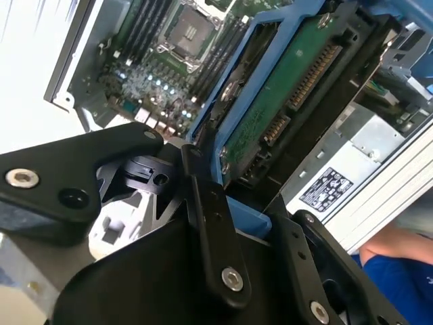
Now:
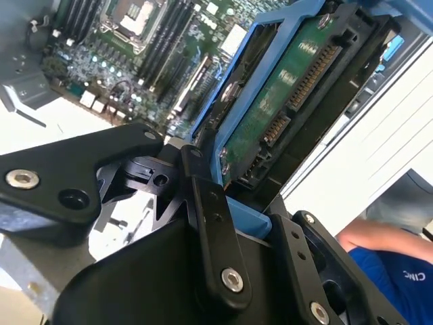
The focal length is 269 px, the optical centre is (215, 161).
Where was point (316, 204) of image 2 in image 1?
[348, 213]
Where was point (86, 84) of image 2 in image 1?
[139, 101]
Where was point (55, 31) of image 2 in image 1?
[116, 52]
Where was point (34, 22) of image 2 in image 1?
[102, 45]
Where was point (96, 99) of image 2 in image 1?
[150, 116]
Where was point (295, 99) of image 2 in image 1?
moved
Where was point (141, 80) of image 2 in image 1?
[194, 98]
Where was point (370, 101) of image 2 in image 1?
[425, 123]
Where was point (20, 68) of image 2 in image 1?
[88, 89]
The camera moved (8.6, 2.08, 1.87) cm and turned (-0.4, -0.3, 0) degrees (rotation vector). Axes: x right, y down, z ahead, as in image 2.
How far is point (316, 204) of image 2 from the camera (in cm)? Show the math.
Match in image 1: (348, 213)
Lens distortion: small
Without the rotation = (348, 213) rotated by (0.4, 0.3, 0) degrees = (350, 211)
Parallax in x = 350 - 316 = 34 px
Pixels from centre = 350 - 215 = 135 px
Depth = (focal length * move right - pixels from centre * move ahead) / parallax = (269 * 8.6 - 135 * 1.87) / 34 = (2313.4 - 252.45) / 34 = 2060.95 / 34 = 60.6 cm
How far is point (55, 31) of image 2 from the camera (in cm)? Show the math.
Match in image 1: (116, 52)
Lens distortion: small
Without the rotation = (116, 52) rotated by (0.4, 0.3, 0) degrees = (117, 50)
Parallax in x = 117 - 55 = 62 px
Pixels from centre = 117 - 215 = -98 px
Depth = (focal length * move right - pixels from centre * move ahead) / parallax = (269 * 8.6 - (-98) * 1.87) / 62 = (2313.4 - (-183.26)) / 62 = 2496.66 / 62 = 40.3 cm
